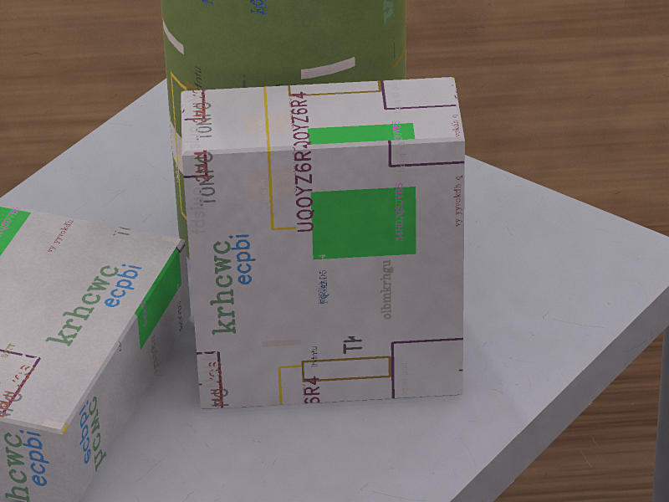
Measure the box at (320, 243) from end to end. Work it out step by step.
Real span ≈ 7.0 cm
Edges: (189, 250), (463, 236)
Span in the image = √((463 − 189)² + (250 − 236)²) = 274 px
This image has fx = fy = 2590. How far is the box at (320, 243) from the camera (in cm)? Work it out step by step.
Depth = focal length × real span / span in the image = 2590 × 7.0 / 274 = 66.2 cm
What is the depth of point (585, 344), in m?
0.708
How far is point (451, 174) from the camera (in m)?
0.646
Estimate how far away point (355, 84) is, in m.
0.660
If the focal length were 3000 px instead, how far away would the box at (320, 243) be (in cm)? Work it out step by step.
Depth = focal length × real span / span in the image = 3000 × 7.0 / 274 = 76.6 cm
